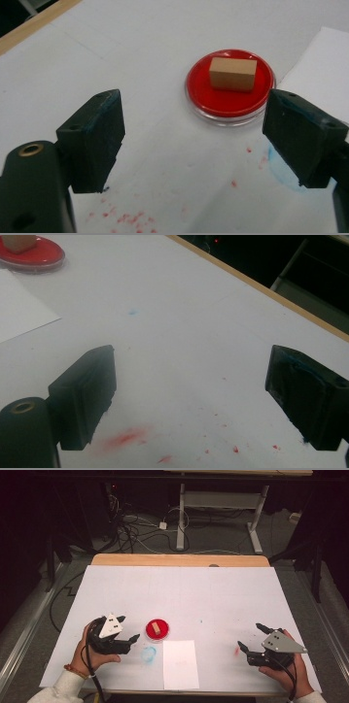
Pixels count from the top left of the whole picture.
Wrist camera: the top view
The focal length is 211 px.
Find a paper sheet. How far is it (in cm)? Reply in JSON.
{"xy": [341, 82], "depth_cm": 18.1}
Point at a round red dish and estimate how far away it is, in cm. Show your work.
Position in the image: (227, 104)
Edges: (186, 84), (273, 84)
Size in the image = 273 − 186 = 87 px
Actual size ≈ 7.5 cm
Depth = focal length × actual size ÷ size in the image = 211 × 7.5 ÷ 87 = 18.2 cm
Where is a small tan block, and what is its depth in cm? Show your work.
Position in the image: (232, 73)
Edges: (209, 72), (254, 76)
Size in the image = √((254 − 209)² + (76 − 72)²) = 45 px
Actual size ≈ 3.5 cm
Depth = focal length × actual size ÷ size in the image = 211 × 3.5 ÷ 45 = 16.4 cm
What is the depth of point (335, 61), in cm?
19.4
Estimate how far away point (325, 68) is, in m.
0.19
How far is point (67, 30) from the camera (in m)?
0.31
